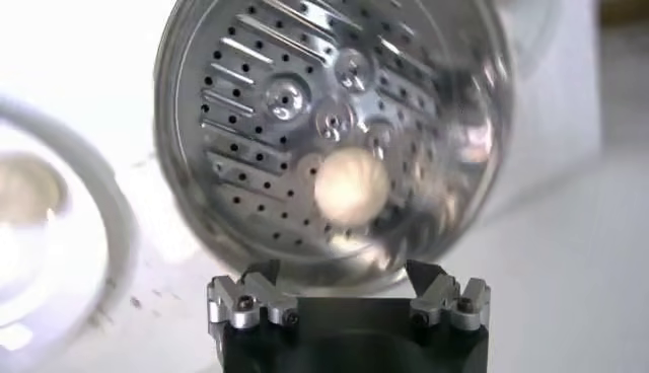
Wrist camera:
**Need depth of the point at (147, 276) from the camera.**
44.4 cm

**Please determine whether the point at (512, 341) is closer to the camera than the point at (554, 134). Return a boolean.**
true

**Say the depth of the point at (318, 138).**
34.3 cm

